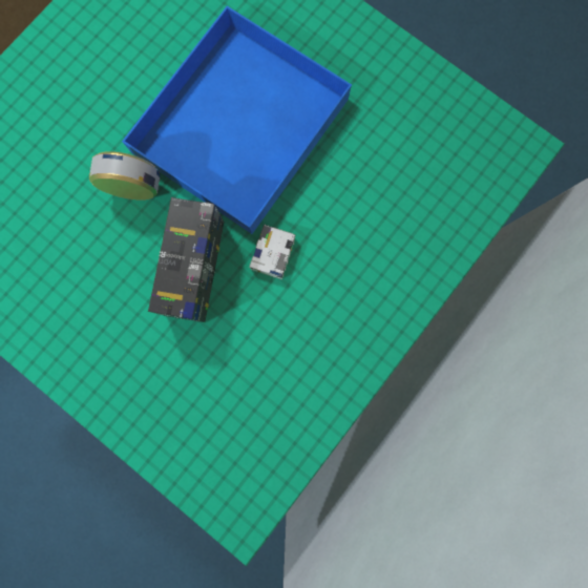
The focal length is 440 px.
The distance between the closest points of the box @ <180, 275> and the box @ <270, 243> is 4.9 centimeters.
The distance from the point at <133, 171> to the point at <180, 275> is 14.6 centimeters.
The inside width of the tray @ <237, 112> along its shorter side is 20.8 centimeters.
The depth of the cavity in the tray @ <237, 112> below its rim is 3.3 centimeters.
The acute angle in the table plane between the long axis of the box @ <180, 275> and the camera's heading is 8°.
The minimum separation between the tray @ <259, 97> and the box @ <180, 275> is 0.8 centimeters.
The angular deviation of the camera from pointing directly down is 7°.
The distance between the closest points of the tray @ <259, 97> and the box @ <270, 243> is 1.0 centimeters.
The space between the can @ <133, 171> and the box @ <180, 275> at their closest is 3.9 centimeters.
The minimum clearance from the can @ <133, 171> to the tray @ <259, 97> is 0.5 centimeters.
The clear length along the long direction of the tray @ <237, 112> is 24.2 centimeters.
